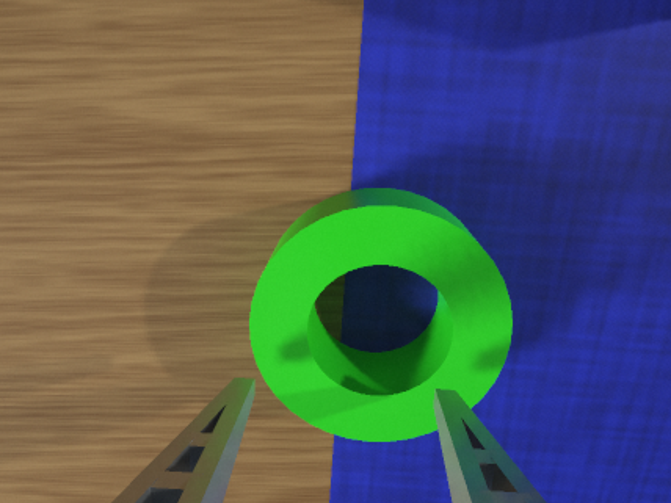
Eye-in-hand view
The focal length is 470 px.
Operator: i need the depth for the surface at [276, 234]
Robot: 0.118 m.
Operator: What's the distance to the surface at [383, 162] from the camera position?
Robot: 0.111 m.
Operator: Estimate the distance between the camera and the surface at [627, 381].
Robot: 0.128 m.
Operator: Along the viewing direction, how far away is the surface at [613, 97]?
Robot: 0.105 m.
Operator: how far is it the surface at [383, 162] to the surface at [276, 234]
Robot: 0.032 m.
